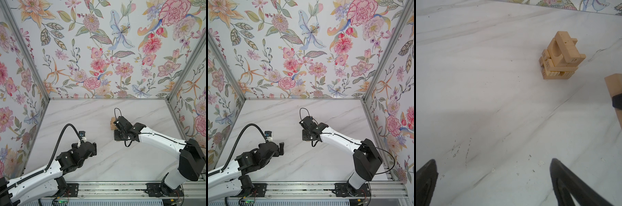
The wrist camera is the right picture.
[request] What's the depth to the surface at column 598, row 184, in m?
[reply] 0.26 m
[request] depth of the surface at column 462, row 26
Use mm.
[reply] 325 mm
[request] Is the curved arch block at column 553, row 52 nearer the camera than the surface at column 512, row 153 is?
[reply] no
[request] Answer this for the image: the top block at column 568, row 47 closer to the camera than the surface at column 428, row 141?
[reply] no
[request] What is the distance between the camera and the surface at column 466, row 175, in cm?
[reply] 19 cm
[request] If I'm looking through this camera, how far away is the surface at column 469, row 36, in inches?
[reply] 13 in
